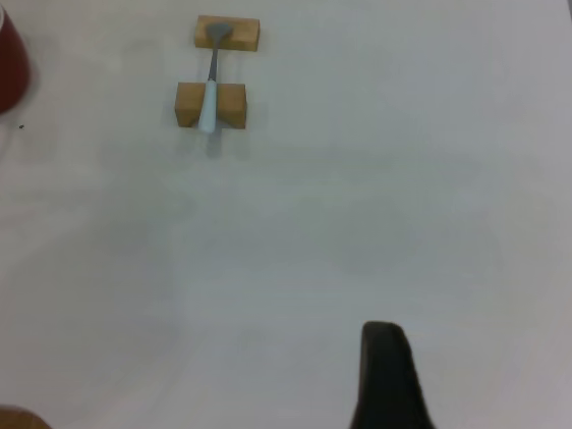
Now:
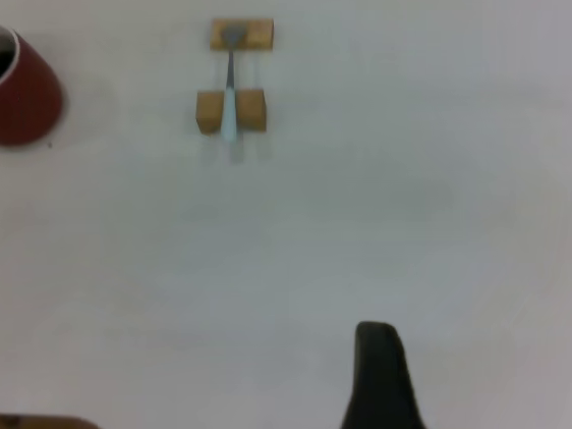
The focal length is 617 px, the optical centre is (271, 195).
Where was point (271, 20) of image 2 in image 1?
[257, 22]
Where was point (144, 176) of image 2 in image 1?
[114, 162]
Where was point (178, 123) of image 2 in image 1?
[155, 113]
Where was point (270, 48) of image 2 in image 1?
[254, 49]
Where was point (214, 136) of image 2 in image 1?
[191, 127]
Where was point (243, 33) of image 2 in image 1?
[229, 30]
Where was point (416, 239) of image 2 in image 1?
[391, 244]
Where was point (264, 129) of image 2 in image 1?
[243, 126]
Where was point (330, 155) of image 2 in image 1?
[308, 155]
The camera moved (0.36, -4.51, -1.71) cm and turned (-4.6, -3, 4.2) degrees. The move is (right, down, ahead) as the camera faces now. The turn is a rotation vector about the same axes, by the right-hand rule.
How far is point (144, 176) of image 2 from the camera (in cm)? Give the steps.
In image 1: (114, 162)
Lens distortion: small
Corrected for the turn = (114, 162) rotated by (4.6, 3, -4.2) degrees = (143, 123)
Disparity in y = 123 - 176 = -53 px
Pixels from centre = 123 - 195 = -72 px
Depth = (focal length * move down - pixels from centre * move ahead) / disparity = (617 * (-4.51) - (-72) * (-1.71)) / (-53) = (-2782.67 - 123.12) / (-53) = -2905.79 / (-53) = 54.8 cm
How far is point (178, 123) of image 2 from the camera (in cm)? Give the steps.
In image 1: (155, 113)
Lens distortion: small
Corrected for the turn = (155, 113) rotated by (4.6, 3, -4.2) degrees = (179, 71)
Disparity in y = 71 - 123 = -52 px
Pixels from centre = 71 - 195 = -124 px
Depth = (focal length * move down - pixels from centre * move ahead) / disparity = (617 * (-4.51) - (-124) * (-1.71)) / (-52) = (-2782.67 - 212.04) / (-52) = -2994.71 / (-52) = 57.6 cm
